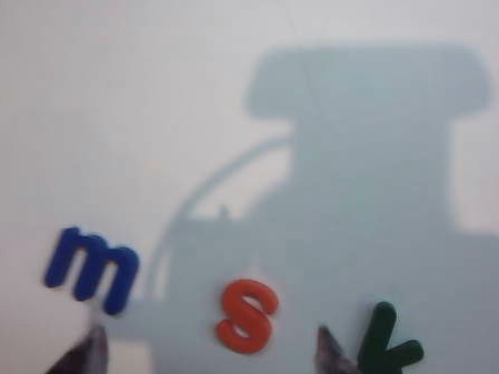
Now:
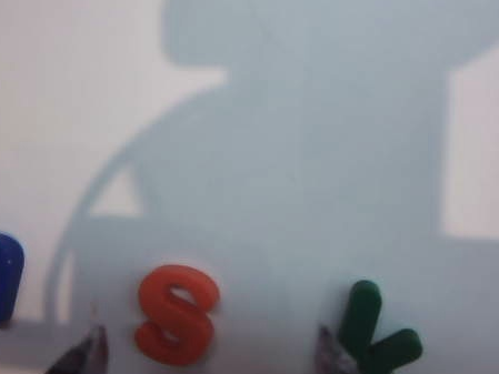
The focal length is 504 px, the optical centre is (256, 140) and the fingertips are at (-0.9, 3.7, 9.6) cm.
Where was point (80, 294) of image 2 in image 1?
[175, 290]
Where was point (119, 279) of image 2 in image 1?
[207, 285]
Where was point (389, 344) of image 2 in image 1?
[400, 349]
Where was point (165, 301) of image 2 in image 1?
[240, 305]
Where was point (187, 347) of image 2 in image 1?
[253, 341]
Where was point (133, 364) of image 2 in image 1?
[213, 351]
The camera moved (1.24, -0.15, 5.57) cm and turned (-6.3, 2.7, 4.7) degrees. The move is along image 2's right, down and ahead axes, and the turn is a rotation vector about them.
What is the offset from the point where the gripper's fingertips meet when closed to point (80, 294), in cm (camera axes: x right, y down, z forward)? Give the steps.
Match in image 1: (175, 290)
Lens distortion: small
With the camera's turn undone = (175, 290) rotated by (6.3, -2.7, -4.7) degrees = (163, 239)
Disparity in x = 163 - 80 = 83 px
Pixels from centre = 163 - 256 = -93 px
Depth = (focal length * move right - pixels from centre * move ahead) / disparity = (504 * 1.24 - (-93) * 5.57) / 83 = (624.96 - (-518.01)) / 83 = 1142.97 / 83 = 13.8 cm
Right of the camera = (x - centre x) * depth / focal length = (80 - 256) * 13.8 / 504 = -4.8 cm
Down from the camera = (y - centre y) * depth / focal length = (294 - 140) * 13.8 / 504 = 4.2 cm
From the fingertips = (right, down, depth) - fingertips = (-4.8, 4.2, 13.8) - (-0.9, 3.7, 9.6) = (-3.9, 0.5, 4.2) cm
Between the fingers? no
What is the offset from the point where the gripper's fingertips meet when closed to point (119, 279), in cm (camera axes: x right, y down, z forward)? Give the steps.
Match in image 1: (207, 285)
Lens distortion: small
With the camera's turn undone = (207, 285) rotated by (6.3, -2.7, -4.7) degrees = (194, 232)
Disparity in x = 194 - 119 = 75 px
Pixels from centre = 194 - 256 = -62 px
Depth = (focal length * move right - pixels from centre * move ahead) / disparity = (504 * 1.24 - (-62) * 5.57) / 75 = (624.96 - (-345.34)) / 75 = 970.3 / 75 = 12.9 cm
Right of the camera = (x - centre x) * depth / focal length = (119 - 256) * 12.9 / 504 = -3.5 cm
Down from the camera = (y - centre y) * depth / focal length = (279 - 140) * 12.9 / 504 = 3.6 cm
From the fingertips = (right, down, depth) - fingertips = (-3.5, 3.6, 12.9) - (-0.9, 3.7, 9.6) = (-2.6, -0.1, 3.3) cm
Between the fingers? no
